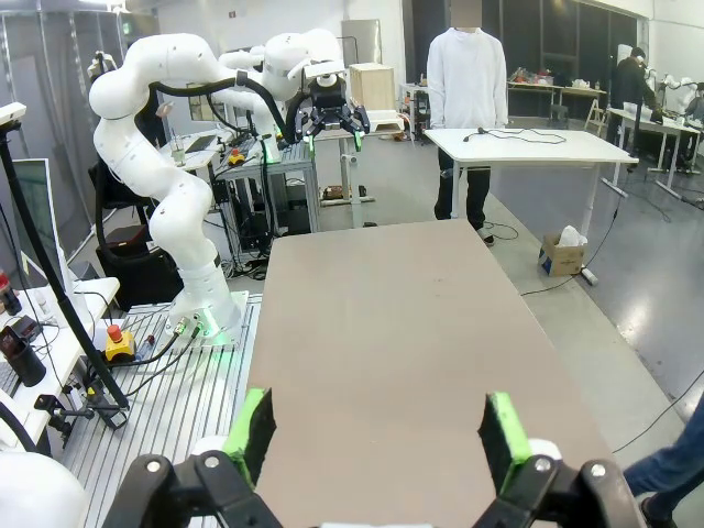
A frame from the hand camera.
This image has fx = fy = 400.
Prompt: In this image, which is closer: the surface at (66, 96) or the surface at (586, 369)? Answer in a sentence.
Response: I'd say the surface at (586, 369).

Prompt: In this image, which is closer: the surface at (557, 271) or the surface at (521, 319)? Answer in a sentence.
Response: I'd say the surface at (521, 319).

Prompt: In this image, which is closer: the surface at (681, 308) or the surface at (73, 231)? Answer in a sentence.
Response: I'd say the surface at (681, 308).

